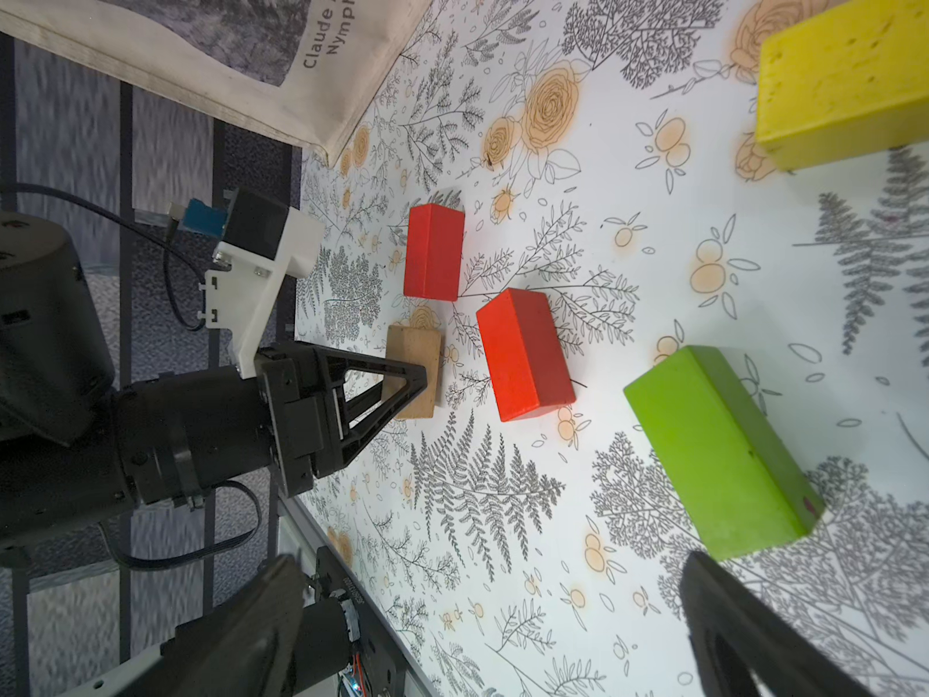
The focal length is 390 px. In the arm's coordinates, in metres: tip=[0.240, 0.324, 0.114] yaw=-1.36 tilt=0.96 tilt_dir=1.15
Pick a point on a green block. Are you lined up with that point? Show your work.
Green block: pixel (749, 497)
Where the gripper would land if it went straight down: (679, 488)
Error right in the picture ≈ 0.034 m
Error up in the picture ≈ 0.010 m (measured in the arm's xy plane; from this camera angle, the point appears below the landing spot)
Picture right, in the arm's axes = (cos(yaw), sin(yaw)) = (cos(-1.36), sin(-1.36)) = (0.209, -0.978)
Picture up, in the arm's axes = (-sin(yaw), cos(yaw)) = (0.978, 0.209)
Move = error right × picture right + error up × picture up = 0.034 × (0.209, -0.978) + 0.010 × (0.978, 0.209) = (0.017, -0.031) m
Goal = tip + move = (0.240, 0.324) + (0.017, -0.031) = (0.257, 0.293) m
Length of the move = √(0.017² + (-0.031)²) = 0.035 m
Lined up (within 0.02 m)? 0.035 ≥ 0.02, so no
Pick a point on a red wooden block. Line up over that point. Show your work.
Red wooden block: pixel (528, 371)
Where the gripper would land if it went straight down: (679, 488)
Error right in the picture ≈ -0.058 m
Error up in the picture ≈ 0.045 m
Picture right, in the arm's axes = (cos(yaw), sin(yaw)) = (cos(-1.36), sin(-1.36)) = (0.209, -0.978)
Picture up, in the arm's axes = (-sin(yaw), cos(yaw)) = (0.978, 0.209)
Move = error right × picture right + error up × picture up = -0.058 × (0.209, -0.978) + 0.045 × (0.978, 0.209) = (0.032, 0.066) m
Goal = tip + move = (0.240, 0.324) + (0.032, 0.066) = (0.272, 0.390) m
Length of the move = √(0.032² + 0.066²) = 0.073 m
Lined up to begin with (within 0.02 m)? 0.073 ≥ 0.02, so no
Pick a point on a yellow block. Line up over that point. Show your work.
Yellow block: pixel (884, 74)
Where the gripper would land if it went straight down: (679, 488)
Error right in the picture ≈ 0.066 m
Error up in the picture ≈ 0.118 m
Picture right, in the arm's axes = (cos(yaw), sin(yaw)) = (cos(-1.36), sin(-1.36)) = (0.209, -0.978)
Picture up, in the arm's axes = (-sin(yaw), cos(yaw)) = (0.978, 0.209)
Move = error right × picture right + error up × picture up = 0.066 × (0.209, -0.978) + 0.118 × (0.978, 0.209) = (0.129, -0.040) m
Goal = tip + move = (0.240, 0.324) + (0.129, -0.040) = (0.369, 0.284) m
Length of the move = √(0.129² + (-0.040)²) = 0.135 m
Lined up to begin with (within 0.02 m)? 0.135 ≥ 0.02, so no
